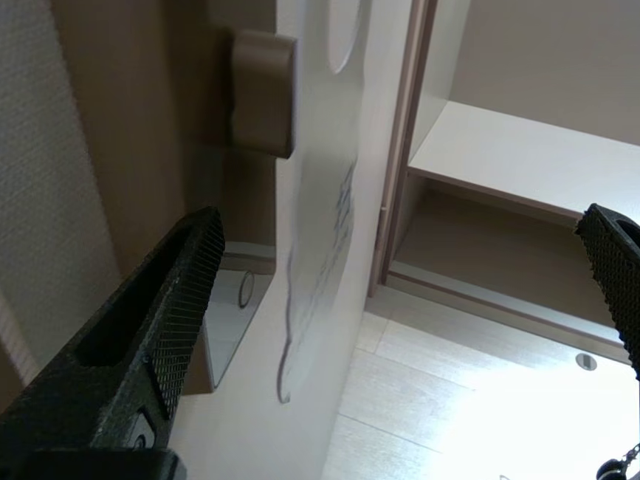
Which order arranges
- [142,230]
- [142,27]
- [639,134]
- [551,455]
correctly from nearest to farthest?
[142,27] < [142,230] < [551,455] < [639,134]

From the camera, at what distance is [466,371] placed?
117.5 centimetres

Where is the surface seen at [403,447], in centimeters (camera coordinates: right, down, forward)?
(18.4, 45.2, 103.9)

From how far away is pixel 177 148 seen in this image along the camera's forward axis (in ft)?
0.371

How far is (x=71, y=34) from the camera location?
0.097 meters

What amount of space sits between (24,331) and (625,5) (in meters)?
1.408

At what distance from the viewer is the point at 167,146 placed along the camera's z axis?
0.112 metres

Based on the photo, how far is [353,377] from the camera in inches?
45.75

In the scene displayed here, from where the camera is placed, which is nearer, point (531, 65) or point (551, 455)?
point (551, 455)

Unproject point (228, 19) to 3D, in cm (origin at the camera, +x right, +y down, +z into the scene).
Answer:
(-2.2, -5.5, 12.3)

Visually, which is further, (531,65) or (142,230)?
(531,65)

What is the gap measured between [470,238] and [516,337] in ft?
1.152

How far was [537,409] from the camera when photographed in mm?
1102

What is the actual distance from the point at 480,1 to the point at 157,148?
53.49 inches

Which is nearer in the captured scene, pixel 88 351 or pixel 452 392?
pixel 88 351

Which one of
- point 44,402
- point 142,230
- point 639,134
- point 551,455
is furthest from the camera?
point 639,134

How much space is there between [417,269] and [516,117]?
54.2 centimetres

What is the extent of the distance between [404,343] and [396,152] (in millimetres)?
493

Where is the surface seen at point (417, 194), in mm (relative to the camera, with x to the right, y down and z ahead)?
(298, -136, 1436)

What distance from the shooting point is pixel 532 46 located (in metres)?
1.248

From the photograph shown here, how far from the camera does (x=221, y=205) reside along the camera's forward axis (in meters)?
0.144

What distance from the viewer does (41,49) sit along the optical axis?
0.095 meters

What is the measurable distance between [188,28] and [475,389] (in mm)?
1183
